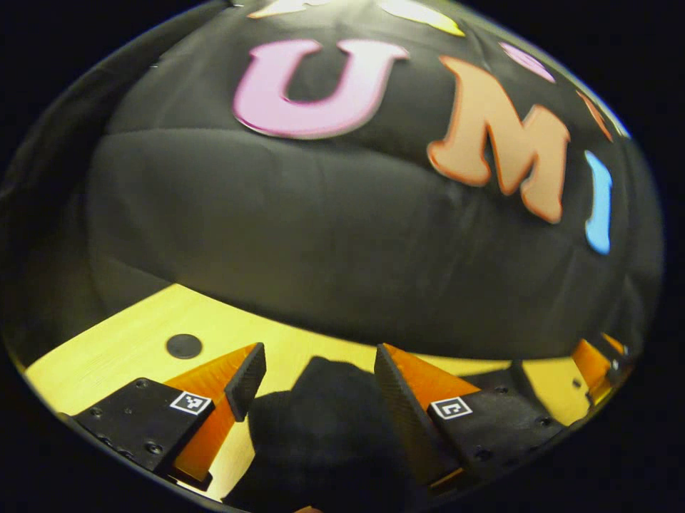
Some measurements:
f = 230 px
1. Give me the depth of the black cloth wall seen at x=325, y=235.
Around 331 mm
2. Compared with the surface at x=423, y=219, is the surface at x=233, y=261 closer to the camera?
No
3. Checking: how far is the black cloth wall seen at x=325, y=235 from the surface at x=407, y=252?
Around 124 mm
4. Which of the two, the surface at x=460, y=200 or the surface at x=232, y=271, is further from the camera?
The surface at x=232, y=271
5. Estimate depth: the surface at x=407, y=252.
Around 323 mm
6. If I'm looking through this camera, how far away is the surface at x=306, y=88?
Around 273 mm
